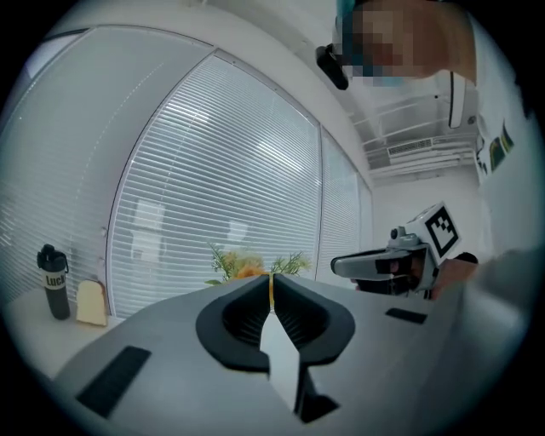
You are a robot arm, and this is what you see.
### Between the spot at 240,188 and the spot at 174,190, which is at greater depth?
The spot at 240,188

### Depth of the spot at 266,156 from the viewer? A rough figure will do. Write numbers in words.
Twenty-six inches

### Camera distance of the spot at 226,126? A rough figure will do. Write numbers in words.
Twenty inches

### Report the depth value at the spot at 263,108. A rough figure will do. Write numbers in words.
Twenty-six inches

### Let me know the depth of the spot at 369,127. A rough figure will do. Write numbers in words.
Seventy-eight inches

